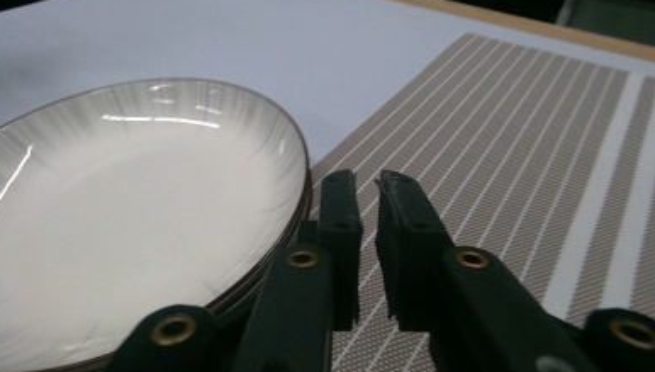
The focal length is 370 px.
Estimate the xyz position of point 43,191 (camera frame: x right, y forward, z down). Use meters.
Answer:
(-0.172, 0.226, 0.003)

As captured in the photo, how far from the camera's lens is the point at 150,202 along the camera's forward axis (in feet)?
0.73

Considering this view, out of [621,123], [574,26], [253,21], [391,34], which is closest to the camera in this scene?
[621,123]

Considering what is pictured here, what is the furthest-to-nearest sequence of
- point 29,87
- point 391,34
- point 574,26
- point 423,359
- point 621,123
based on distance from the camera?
1. point 574,26
2. point 391,34
3. point 29,87
4. point 621,123
5. point 423,359

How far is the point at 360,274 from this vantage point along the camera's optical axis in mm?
188

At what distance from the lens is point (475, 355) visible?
0.183ft

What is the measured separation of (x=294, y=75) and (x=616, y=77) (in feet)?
0.92

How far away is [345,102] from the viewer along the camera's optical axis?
0.985ft

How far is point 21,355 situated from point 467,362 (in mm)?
186

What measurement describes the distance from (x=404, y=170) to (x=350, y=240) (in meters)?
0.17

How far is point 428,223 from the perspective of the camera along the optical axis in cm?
7.7

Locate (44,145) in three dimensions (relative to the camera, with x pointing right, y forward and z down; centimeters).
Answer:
(-17.3, 22.9, -2.5)

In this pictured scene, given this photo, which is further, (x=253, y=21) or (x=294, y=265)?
(x=253, y=21)

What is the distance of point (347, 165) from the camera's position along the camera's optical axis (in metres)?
0.25

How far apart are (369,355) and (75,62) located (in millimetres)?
378

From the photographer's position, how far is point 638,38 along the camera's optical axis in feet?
4.20

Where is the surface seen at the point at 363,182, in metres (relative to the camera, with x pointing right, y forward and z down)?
(0.023, 0.234, -0.002)

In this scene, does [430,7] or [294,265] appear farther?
[430,7]

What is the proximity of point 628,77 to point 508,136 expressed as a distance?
15.3cm

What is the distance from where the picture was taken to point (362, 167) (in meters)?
0.24

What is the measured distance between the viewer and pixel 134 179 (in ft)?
0.77

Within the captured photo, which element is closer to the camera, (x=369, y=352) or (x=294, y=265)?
(x=294, y=265)

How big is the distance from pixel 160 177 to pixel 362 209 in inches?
5.07
